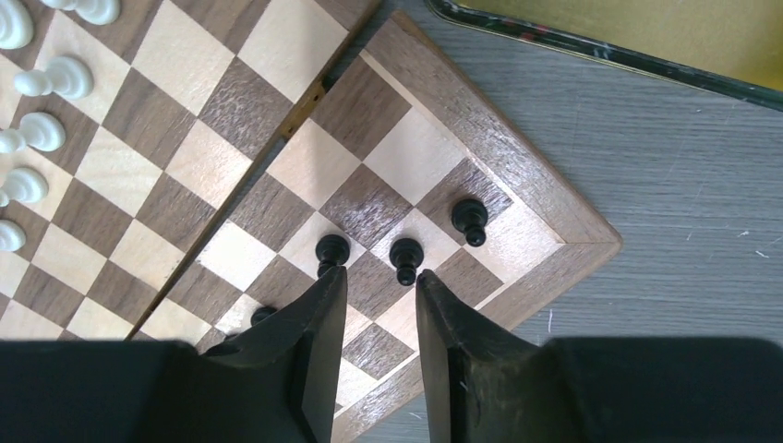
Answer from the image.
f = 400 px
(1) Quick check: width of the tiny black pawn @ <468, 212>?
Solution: Around 1.4 centimetres across.
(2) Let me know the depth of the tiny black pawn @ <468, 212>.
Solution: I'd say 16.7 centimetres.
